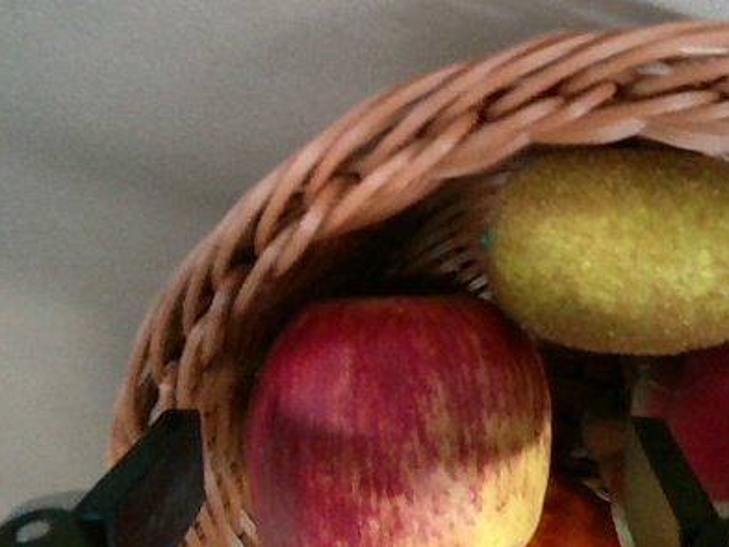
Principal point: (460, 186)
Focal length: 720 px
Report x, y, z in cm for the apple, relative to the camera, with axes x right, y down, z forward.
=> (-1.2, 4.9, 14.1)
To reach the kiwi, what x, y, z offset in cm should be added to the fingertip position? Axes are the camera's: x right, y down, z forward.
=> (4.5, -5.0, -2.4)
